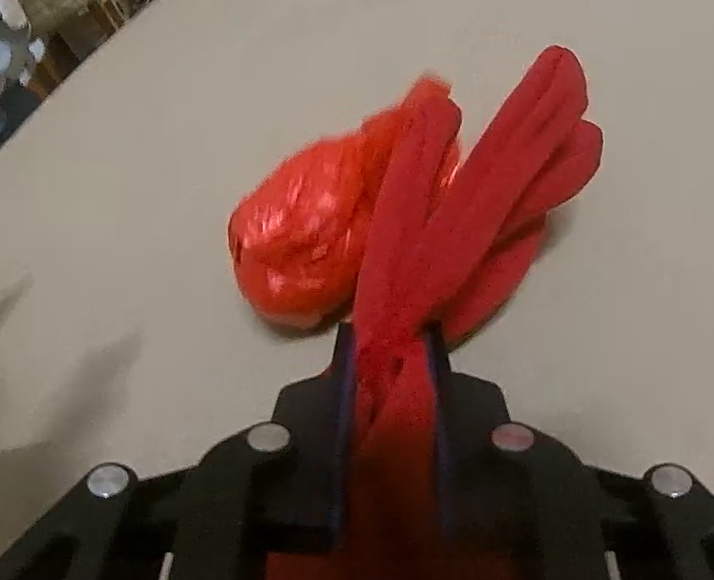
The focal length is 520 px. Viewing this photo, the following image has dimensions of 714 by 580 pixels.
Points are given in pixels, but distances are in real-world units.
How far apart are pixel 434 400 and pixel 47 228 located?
254 mm

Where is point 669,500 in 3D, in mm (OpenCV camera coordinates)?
(46, 34, 63)

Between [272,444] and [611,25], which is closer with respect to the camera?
[272,444]

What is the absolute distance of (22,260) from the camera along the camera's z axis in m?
0.249

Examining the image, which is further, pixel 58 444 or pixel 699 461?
pixel 58 444

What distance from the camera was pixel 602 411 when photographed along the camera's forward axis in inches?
4.80

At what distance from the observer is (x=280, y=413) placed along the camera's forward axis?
0.092 m

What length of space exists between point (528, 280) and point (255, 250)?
0.260ft

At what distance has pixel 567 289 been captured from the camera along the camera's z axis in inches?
5.59

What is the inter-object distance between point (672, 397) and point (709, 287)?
36mm

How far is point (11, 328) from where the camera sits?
22.2cm

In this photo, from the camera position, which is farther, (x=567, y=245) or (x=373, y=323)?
(x=567, y=245)

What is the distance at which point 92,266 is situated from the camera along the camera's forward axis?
222mm

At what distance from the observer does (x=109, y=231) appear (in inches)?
9.07

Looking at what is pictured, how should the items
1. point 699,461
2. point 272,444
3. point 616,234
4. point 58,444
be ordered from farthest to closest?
point 58,444, point 616,234, point 699,461, point 272,444

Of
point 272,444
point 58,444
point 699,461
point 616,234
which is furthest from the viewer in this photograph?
point 58,444

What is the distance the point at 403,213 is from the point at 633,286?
0.074 m

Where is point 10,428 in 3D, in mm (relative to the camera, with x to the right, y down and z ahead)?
(-154, 67, 189)

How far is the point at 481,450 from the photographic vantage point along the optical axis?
0.266 ft

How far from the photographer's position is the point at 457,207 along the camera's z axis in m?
0.106

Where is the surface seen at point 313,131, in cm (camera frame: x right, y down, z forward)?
(-1.9, -6.7, 21.5)

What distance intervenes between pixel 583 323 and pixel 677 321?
0.091 feet
